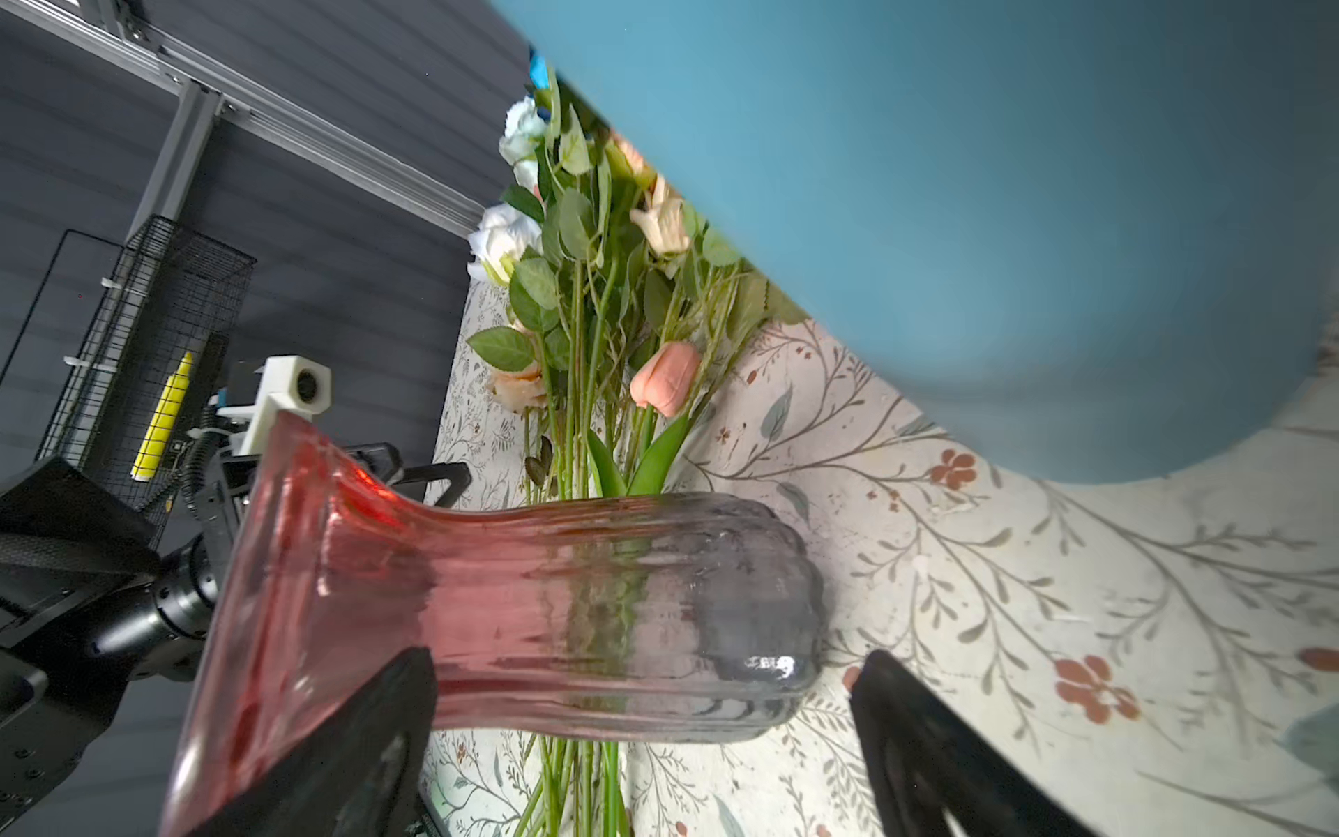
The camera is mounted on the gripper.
In the comparison between the pink flower at (662, 385) and the vase at (630, 617), the closer to the camera is the vase.
A grasp on the pink flower at (662, 385) requires a jaw opening of about 1.2 inches.
Measured in 3D, the distance from the vase at (630, 617) to the pink flower at (662, 385) is 5.6 inches.
